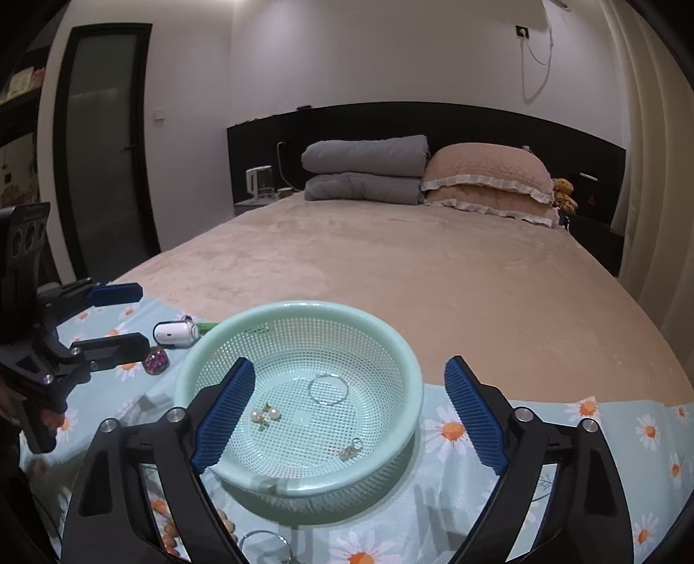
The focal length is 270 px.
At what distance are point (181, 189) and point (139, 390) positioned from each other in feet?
6.348

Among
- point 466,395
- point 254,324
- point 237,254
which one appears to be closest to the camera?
point 466,395

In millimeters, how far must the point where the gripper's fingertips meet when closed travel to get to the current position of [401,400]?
93

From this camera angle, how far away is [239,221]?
100.1 centimetres

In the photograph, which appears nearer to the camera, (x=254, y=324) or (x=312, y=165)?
(x=254, y=324)

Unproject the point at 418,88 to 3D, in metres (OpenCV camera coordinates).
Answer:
(0.451, -1.245, 1.279)

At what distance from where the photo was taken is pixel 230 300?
0.448m

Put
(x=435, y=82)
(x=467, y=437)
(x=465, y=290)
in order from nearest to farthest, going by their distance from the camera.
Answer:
(x=467, y=437) < (x=465, y=290) < (x=435, y=82)

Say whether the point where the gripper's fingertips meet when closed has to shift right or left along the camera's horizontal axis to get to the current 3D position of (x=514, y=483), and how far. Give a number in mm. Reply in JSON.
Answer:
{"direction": "right", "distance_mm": 43}

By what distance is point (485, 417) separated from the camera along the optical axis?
0.246ft

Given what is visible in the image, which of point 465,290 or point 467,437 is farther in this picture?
point 465,290

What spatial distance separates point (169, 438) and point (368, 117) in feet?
5.891

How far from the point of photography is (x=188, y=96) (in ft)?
4.605

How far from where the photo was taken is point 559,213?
0.939 meters

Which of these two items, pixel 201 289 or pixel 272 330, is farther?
pixel 201 289

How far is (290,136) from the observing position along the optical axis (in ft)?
5.593

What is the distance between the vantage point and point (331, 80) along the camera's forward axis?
56.76 inches

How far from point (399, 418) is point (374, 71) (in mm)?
1905

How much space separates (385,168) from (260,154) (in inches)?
48.30

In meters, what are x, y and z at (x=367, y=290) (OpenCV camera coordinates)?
(0.038, 0.004, 0.472)

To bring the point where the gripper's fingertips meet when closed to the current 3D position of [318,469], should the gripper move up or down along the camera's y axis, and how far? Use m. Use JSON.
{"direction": "down", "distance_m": 0.123}

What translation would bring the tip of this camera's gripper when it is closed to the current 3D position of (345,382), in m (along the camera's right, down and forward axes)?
(-0.002, 0.070, 0.160)

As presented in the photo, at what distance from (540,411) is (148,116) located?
7.506 feet

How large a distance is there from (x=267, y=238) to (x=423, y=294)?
0.520 meters

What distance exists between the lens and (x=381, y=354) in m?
0.259

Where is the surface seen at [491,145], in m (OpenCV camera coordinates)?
(0.738, -0.727, 1.070)

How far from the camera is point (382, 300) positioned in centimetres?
44.2
